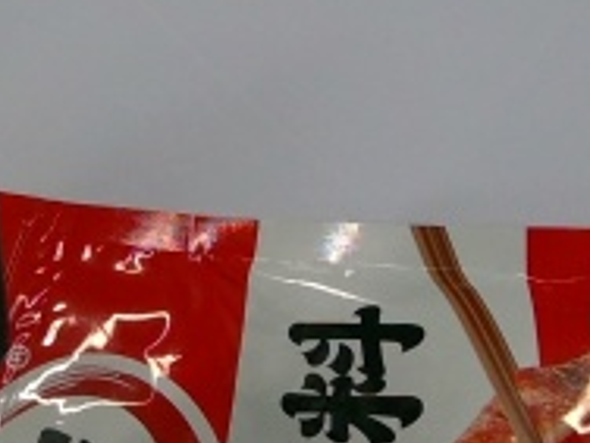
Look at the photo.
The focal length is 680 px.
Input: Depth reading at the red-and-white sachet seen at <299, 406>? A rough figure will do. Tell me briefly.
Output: Close to 14 cm.
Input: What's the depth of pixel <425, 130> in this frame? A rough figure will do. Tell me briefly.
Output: Roughly 18 cm from the viewpoint.
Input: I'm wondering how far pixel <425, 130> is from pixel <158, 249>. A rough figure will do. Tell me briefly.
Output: Estimated: 7 cm.
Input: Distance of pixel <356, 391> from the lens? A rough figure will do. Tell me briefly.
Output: Maybe 13 cm.
